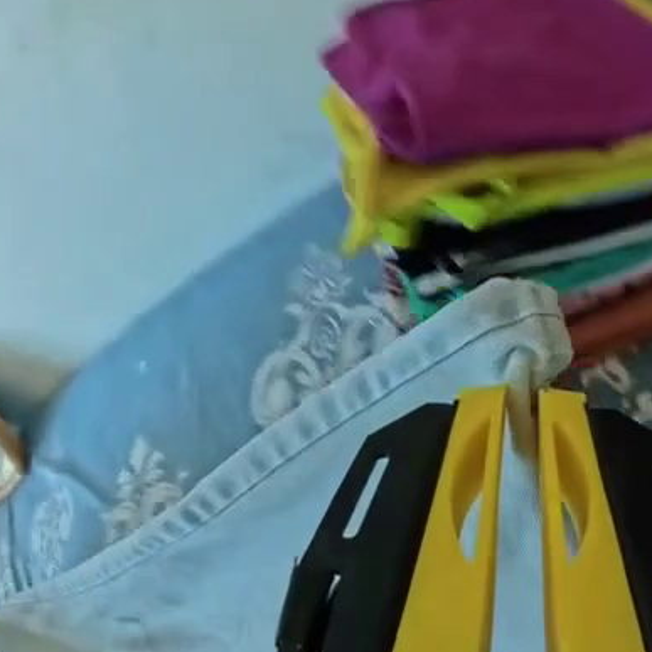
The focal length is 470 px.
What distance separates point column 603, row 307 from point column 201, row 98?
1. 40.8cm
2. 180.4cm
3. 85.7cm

3

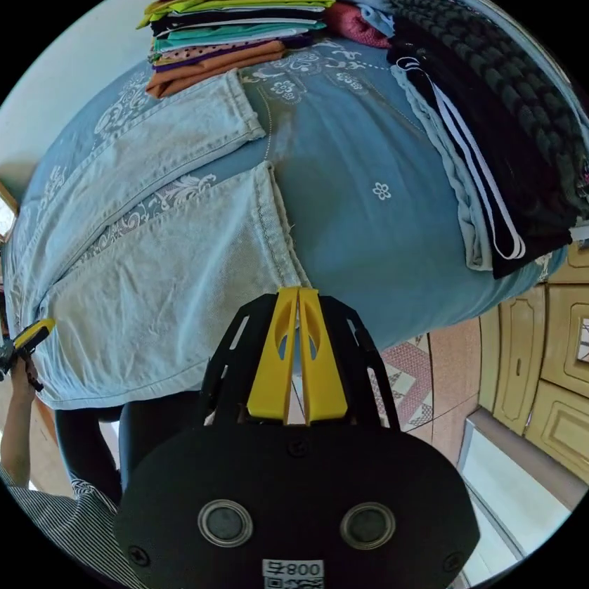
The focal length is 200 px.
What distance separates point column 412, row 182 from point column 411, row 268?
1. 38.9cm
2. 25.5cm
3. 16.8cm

3

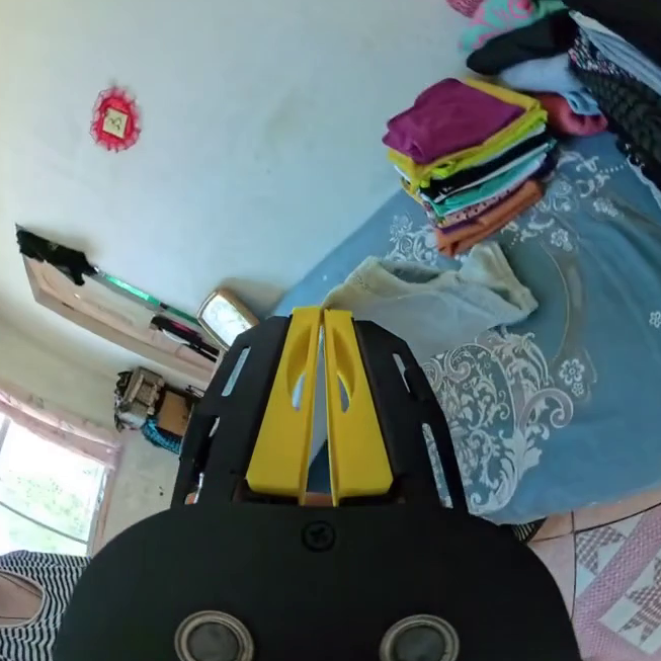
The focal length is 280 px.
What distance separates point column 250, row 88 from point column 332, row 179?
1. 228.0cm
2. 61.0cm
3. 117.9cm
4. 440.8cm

2

